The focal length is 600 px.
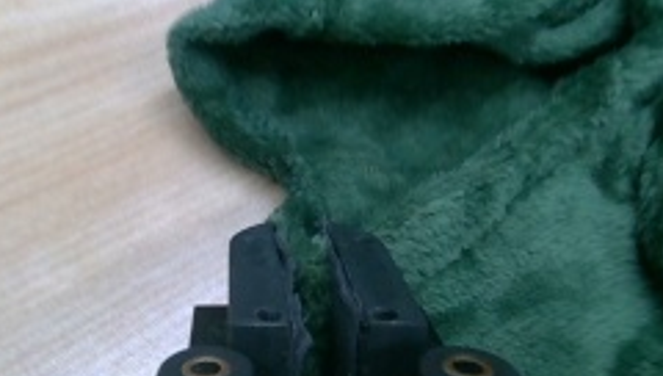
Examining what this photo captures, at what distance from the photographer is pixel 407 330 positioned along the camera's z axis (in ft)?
0.248

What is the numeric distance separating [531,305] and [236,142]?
0.195 ft

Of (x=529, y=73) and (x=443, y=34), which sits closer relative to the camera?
(x=443, y=34)

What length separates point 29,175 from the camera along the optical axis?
4.75 inches

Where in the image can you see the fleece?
(316,272)

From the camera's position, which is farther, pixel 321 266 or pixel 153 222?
pixel 153 222

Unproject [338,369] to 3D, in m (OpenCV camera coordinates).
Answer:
(0.001, 0.025, 0.083)

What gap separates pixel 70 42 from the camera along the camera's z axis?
0.139 m

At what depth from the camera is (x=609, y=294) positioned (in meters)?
0.100

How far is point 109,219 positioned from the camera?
11.9cm

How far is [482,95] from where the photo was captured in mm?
124

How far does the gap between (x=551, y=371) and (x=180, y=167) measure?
0.265ft

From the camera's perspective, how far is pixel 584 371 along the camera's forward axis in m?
0.094

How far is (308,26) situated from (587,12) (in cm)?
5.6

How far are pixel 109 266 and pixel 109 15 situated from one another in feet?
0.217

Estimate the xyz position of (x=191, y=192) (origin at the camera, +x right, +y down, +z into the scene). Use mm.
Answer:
(-30, 1, 126)

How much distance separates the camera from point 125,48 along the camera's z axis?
0.141 metres
